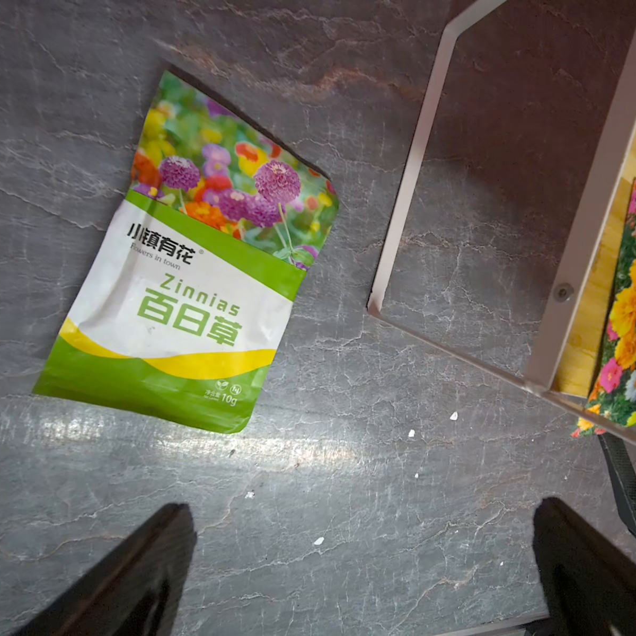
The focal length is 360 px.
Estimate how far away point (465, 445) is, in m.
0.357
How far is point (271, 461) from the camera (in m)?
0.271
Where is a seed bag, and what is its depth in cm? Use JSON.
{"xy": [173, 327], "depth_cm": 21.7}
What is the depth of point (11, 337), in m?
0.192
